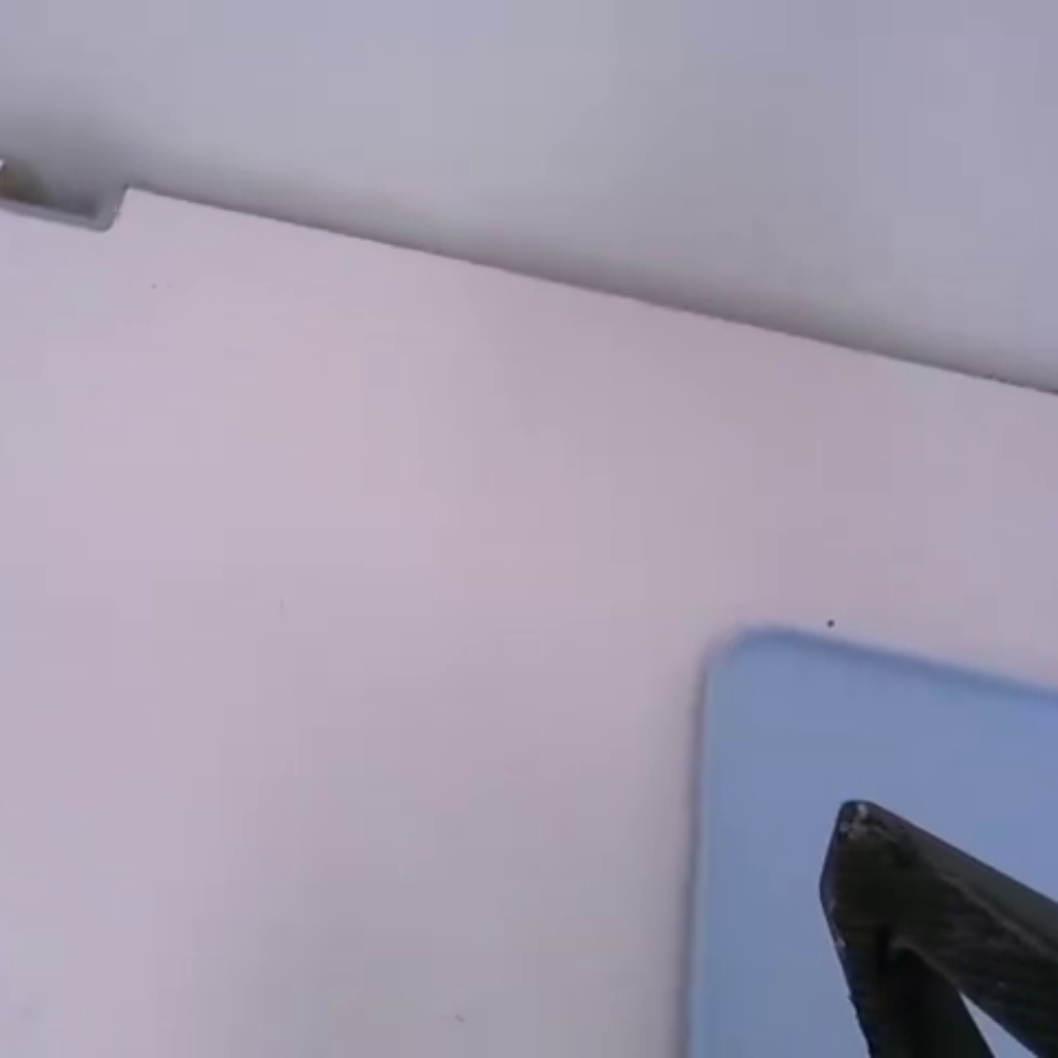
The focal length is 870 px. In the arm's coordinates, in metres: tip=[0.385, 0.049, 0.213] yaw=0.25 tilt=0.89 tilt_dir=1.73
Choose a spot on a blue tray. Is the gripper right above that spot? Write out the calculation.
Blue tray: at (818, 726)
Where the gripper would land: (333, 916)
Gap right in the image ≈ 0.206 m
Gap up in the image ≈ 0.075 m
Image right, in the arm's axes = (cos(yaw), sin(yaw)) = (cos(0.25), sin(0.25)) = (0.969, 0.247)
Image up, in the arm's axes = (-sin(yaw), cos(yaw)) = (-0.247, 0.969)
Move = gap right × image right + gap up × image up = 0.206 × (0.969, 0.247) + 0.075 × (-0.247, 0.969) = (0.181, 0.124) m
Goal = tip + move = (0.385, 0.049) + (0.181, 0.124) = (0.566, 0.173) m
Length of the move = √(0.181² + 0.124²) = 0.219 m
Lined up (within 0.02 m)? 0.219 ≥ 0.02, so no
